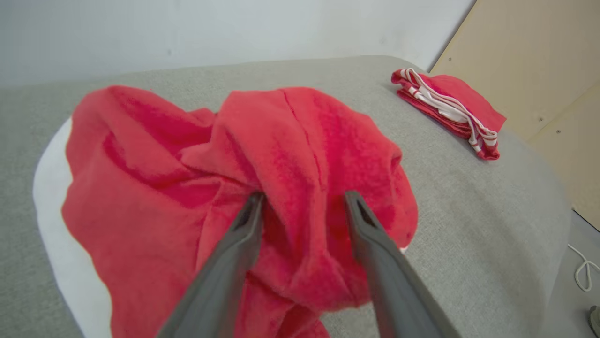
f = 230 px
Who's farther from the camera here, the garment near x=155, y=165 or the point at x=421, y=52? Format: JSON
=> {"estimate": "point at x=421, y=52"}
Need to know if the point at x=356, y=91 is further from the camera than the point at x=416, y=251. Format: JSON
=> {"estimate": true}
How far is the point at x=252, y=160 from me, looking through this camera, in centimeters? Format: JSON
=> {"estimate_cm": 9.2}
